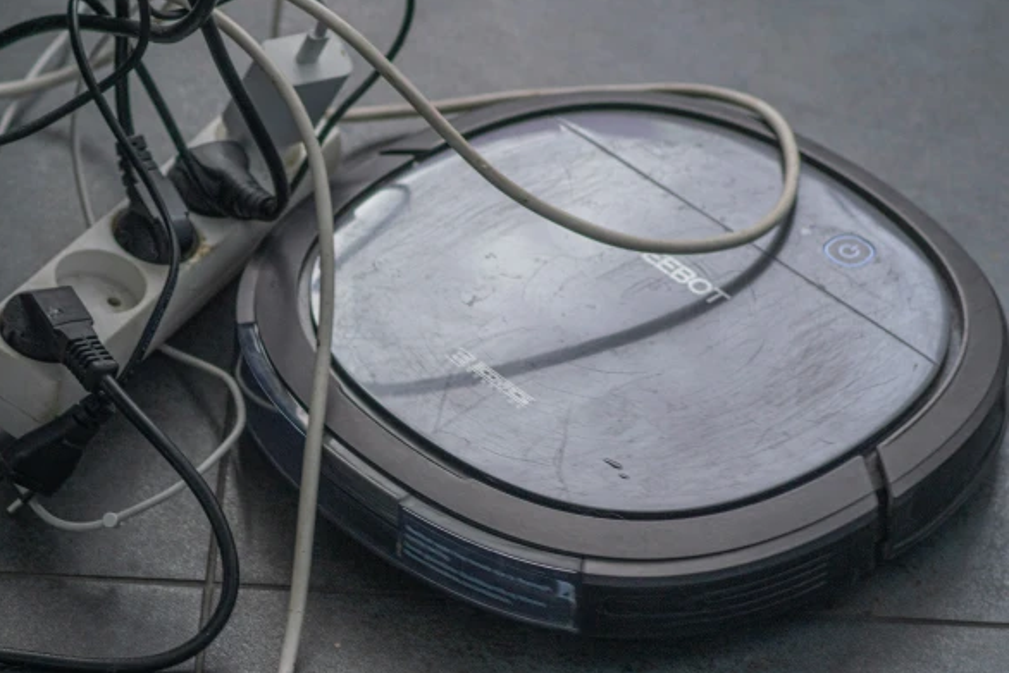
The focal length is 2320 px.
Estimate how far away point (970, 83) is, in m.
1.331
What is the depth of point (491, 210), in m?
1.136
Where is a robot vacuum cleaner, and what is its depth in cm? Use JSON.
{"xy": [631, 372], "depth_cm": 105.6}
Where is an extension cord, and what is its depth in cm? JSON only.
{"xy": [107, 305], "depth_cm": 108.2}
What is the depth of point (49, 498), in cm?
105.6
